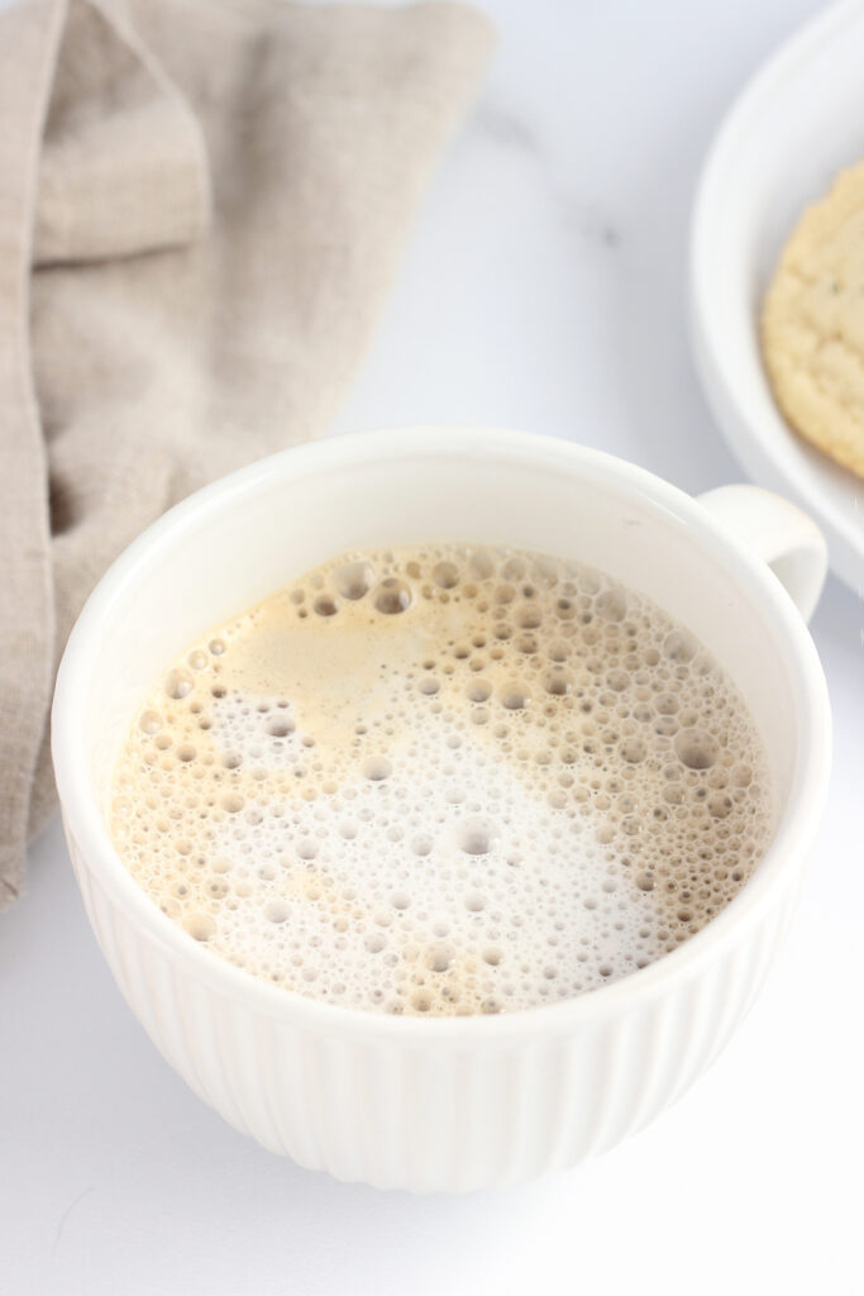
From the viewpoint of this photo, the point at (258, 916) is 0.312 meters away.
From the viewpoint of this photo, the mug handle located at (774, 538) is 0.337 meters away.
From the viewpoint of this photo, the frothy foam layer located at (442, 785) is 0.328 meters away.
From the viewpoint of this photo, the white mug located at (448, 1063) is 0.278 meters away.
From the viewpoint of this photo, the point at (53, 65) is 0.445 meters away.
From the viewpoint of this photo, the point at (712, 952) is 0.282 meters away.
